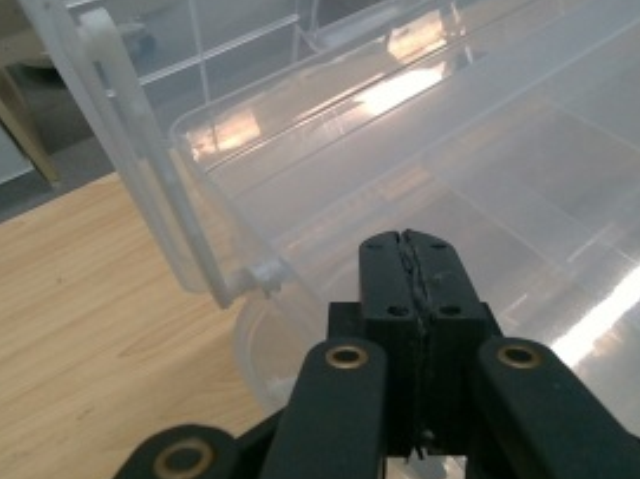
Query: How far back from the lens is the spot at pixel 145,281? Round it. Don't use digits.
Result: Thirty-seven centimetres
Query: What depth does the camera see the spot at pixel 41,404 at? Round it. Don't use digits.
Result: Thirty-two centimetres
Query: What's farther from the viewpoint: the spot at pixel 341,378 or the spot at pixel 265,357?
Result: The spot at pixel 265,357
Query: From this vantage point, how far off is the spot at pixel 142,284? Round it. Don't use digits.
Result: Thirty-seven centimetres
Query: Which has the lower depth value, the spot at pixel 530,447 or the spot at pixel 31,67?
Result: The spot at pixel 530,447
